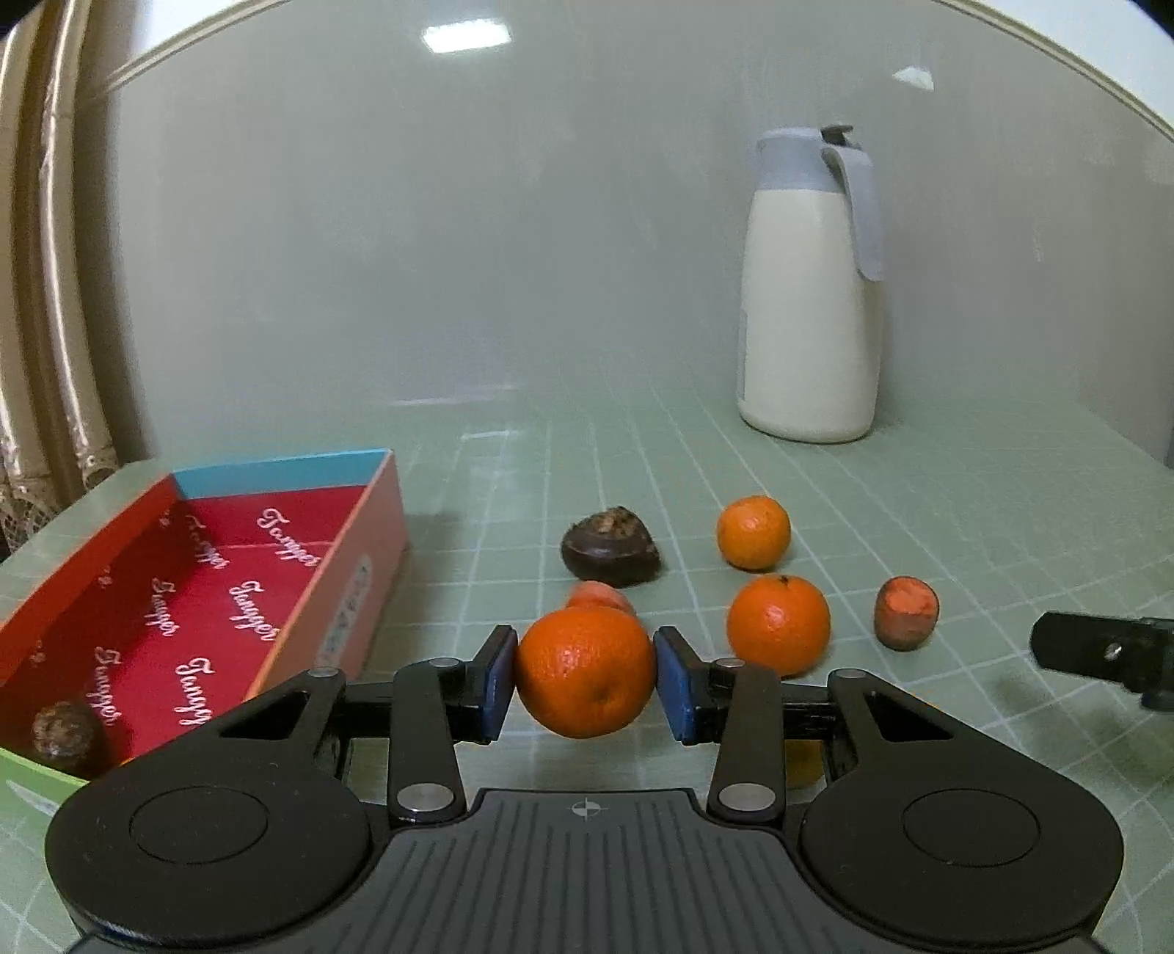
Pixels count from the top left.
Operator: The reddish cut fruit located at 906,613 and the grey lid located at 792,161: which one is nearer to the camera?
(A) the grey lid
(B) the reddish cut fruit
Robot: (B)
Operator: Roughly how far is the red box located at 153,624 from the reddish cut fruit located at 906,613 in the actual scene?
(A) 14.6 in
(B) 7.0 in
(C) 10.1 in
(D) 21.1 in
Robot: (A)
Operator: Quick check: width of the dark brown fruit located at 608,547?
(A) 3.1 in
(B) 1.7 in
Robot: (B)
Operator: What is the direct line distance between the dark brown fruit located at 608,547 and the grey lid located at 792,161?
(A) 25.7 in
(B) 13.0 in
Robot: (B)
